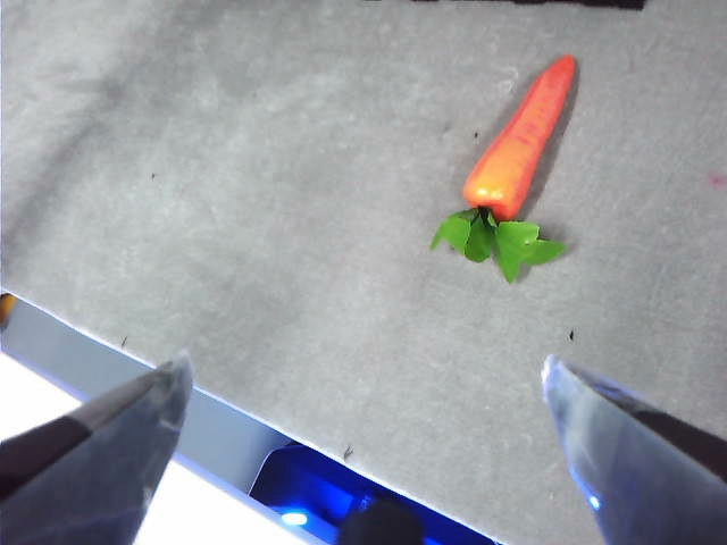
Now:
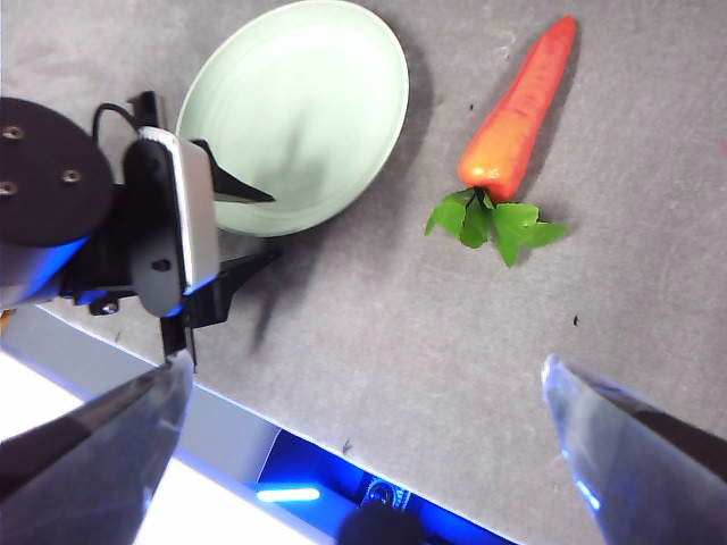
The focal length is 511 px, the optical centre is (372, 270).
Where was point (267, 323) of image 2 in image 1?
[274, 331]
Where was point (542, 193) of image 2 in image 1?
[541, 215]
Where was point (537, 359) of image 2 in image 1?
[535, 370]
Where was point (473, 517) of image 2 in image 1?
[470, 522]
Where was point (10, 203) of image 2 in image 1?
moved
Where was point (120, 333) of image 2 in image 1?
[127, 338]
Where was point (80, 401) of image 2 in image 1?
[79, 402]
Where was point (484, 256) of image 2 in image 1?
[485, 272]
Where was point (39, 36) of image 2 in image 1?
[60, 54]
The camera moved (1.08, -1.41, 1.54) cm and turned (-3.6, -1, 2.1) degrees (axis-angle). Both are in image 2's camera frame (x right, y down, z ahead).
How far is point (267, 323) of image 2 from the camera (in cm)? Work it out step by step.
Same point in image 1: (274, 331)
Lens distortion: small
With the camera's turn undone = (274, 331) rotated by (3.6, 1, -2.1) degrees = (285, 302)
Disparity in y = 302 - 323 = -21 px
Pixels from centre = 302 - 270 = 32 px
Depth = (focal length × move down - pixels from centre × move ahead) / disparity = (511 × (-1.41) - 32 × 1.54) / (-21) = (-720.51 - 49.28) / (-21) = -769.79 / (-21) = 36.7 cm
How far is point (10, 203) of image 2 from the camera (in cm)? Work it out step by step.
Same point in image 1: it moved, so can't triangulate
Depth ≈ 18.5 cm
